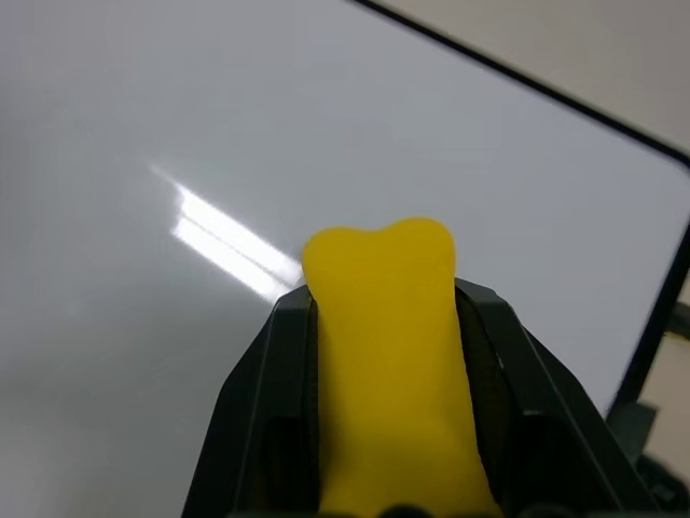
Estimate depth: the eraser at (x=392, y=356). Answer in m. 0.082 m
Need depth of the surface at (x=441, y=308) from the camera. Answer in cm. 8.6 cm
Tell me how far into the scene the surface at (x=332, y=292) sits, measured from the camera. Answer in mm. 89 mm
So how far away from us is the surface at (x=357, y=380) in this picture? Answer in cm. 8.0 cm
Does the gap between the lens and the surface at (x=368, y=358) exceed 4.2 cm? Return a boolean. true
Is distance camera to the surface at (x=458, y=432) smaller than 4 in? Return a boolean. true
